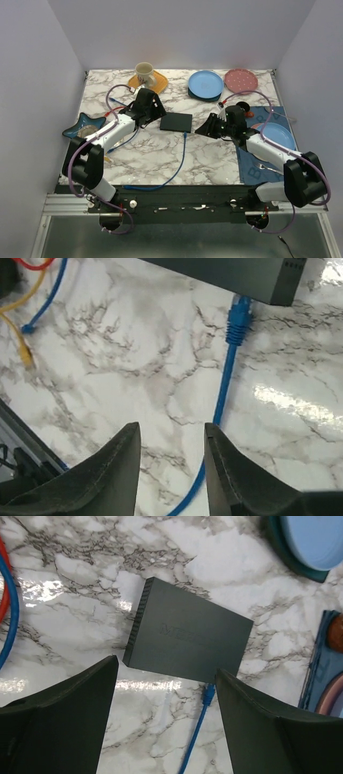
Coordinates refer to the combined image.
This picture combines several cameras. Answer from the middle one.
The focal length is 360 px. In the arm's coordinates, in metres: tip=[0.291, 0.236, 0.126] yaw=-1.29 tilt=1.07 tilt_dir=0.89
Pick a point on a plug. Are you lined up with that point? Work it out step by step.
Plug: at (239, 321)
Spot straight below the gripper: (300, 405)
Gap right in the picture: about -0.033 m
Gap up in the picture: about 0.054 m
Picture right, in the arm's axes = (cos(yaw), sin(yaw)) = (cos(-1.29), sin(-1.29)) = (0.277, -0.961)
Picture up, in the arm's axes = (-sin(yaw), cos(yaw)) = (0.961, 0.277)
Move = gap right * picture right + gap up * picture up = -0.033 * (0.277, -0.961) + 0.054 * (0.961, 0.277) = (0.043, 0.047) m
New position = tip + move = (0.291, 0.236) + (0.043, 0.047) = (0.334, 0.283) m
Length of the move = sqrt(0.043^2 + 0.047^2) = 0.064 m
Lined up (within 0.02 m)? 0.064 >= 0.02, so no
